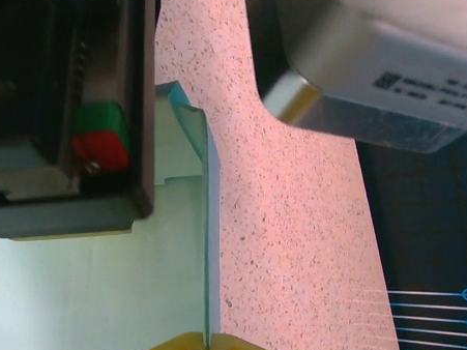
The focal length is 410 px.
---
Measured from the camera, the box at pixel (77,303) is 17.6 cm away.
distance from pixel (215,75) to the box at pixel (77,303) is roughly 18.2 cm
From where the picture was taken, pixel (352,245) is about 44.7 cm away.
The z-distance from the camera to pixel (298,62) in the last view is 6.5 cm.
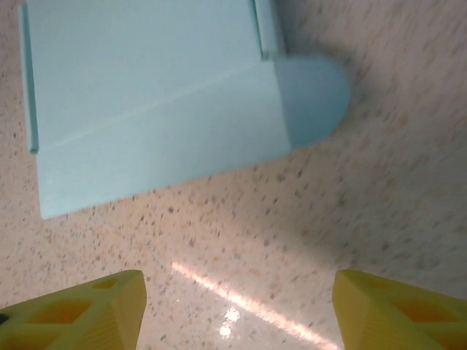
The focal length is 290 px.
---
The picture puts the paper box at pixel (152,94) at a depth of 13.4 cm.
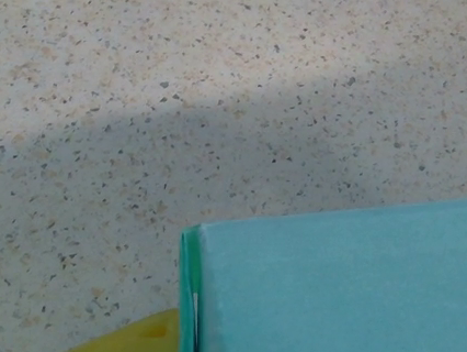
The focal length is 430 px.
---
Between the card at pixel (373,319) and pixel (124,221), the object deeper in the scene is pixel (124,221).
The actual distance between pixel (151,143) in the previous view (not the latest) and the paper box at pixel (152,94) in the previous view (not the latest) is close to 2.3 cm.
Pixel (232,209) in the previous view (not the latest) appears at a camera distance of 15.8 cm.
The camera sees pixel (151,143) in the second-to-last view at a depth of 13.2 cm.
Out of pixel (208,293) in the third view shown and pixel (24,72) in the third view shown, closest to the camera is pixel (208,293) in the third view shown.
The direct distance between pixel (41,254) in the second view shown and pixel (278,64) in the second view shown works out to 22.7 cm.
